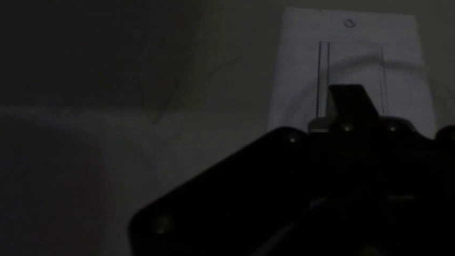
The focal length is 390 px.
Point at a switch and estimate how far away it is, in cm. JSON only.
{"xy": [303, 49], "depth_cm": 21.8}
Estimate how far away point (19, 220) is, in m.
0.155
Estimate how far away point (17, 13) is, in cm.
23.2
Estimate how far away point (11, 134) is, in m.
0.179
